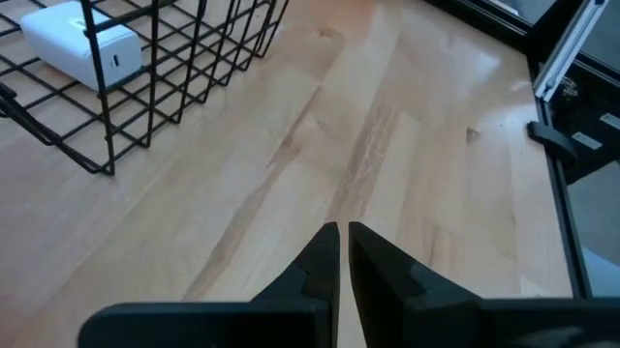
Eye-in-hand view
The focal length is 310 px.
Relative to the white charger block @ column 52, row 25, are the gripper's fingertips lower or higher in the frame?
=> lower
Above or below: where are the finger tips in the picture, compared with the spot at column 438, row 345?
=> above
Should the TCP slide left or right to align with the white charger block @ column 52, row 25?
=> left
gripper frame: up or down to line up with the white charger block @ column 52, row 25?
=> up
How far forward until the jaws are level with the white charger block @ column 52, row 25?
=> 3.7in
